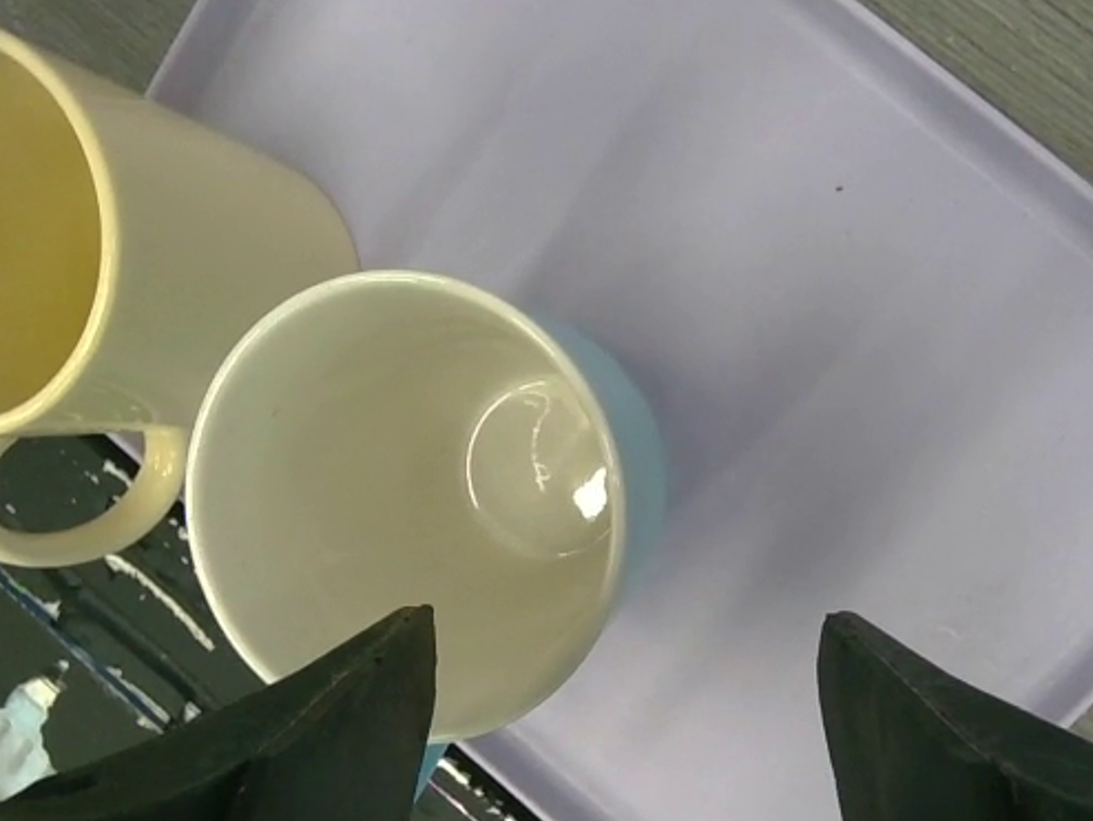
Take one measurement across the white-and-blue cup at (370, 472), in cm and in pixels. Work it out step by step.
Physical size ≈ 8.1 cm
Edges: (216, 374), (604, 622)
Size in the image = sqrt((604 - 216)^2 + (622 - 374)^2) = 460 px
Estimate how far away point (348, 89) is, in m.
0.25
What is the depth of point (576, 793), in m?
0.26
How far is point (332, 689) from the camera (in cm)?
10.5
